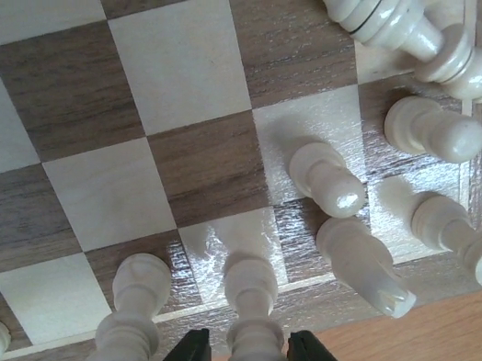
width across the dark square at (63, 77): 0.03 m
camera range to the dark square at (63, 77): 0.09 m
